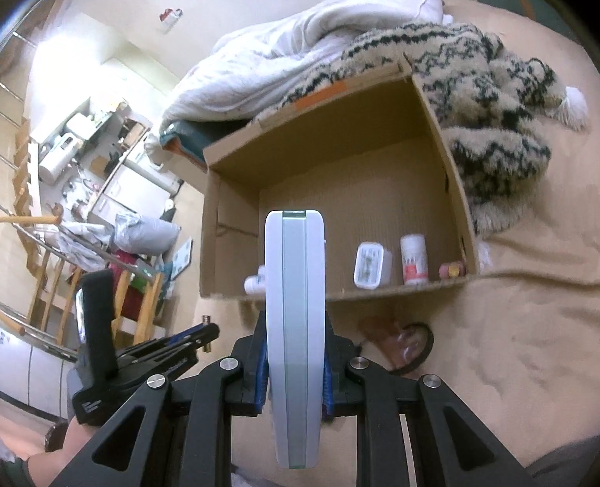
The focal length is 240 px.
What's the distance to the point at <442, 347> from the camera position?
(a) 98 mm (b) 174 mm
(b) 174 mm
Which sits further from the lens, the point at <238, 264> or the point at <297, 272>?
(a) the point at <297, 272> (b) the point at <238, 264>
(b) the point at <238, 264>
Depth reading at the point at <213, 127>?
(a) 321 mm (b) 2358 mm (c) 1213 mm (d) 624 mm
(d) 624 mm
